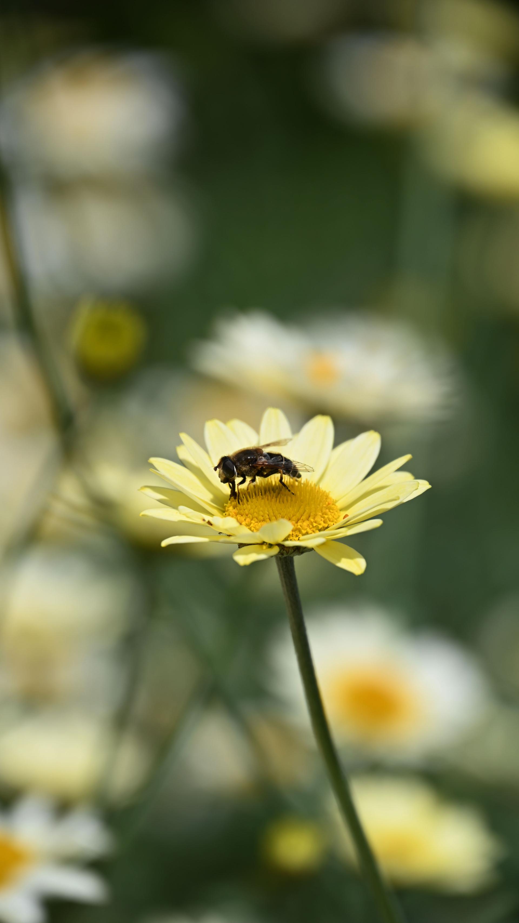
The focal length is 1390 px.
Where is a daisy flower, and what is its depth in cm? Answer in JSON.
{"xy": [274, 505], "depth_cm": 17.2}
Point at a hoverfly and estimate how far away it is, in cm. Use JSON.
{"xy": [257, 466], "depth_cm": 18.0}
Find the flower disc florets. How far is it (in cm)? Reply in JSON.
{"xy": [286, 507], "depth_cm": 17.1}
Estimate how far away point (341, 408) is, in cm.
24.9
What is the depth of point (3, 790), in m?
0.262
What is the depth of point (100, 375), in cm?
24.5
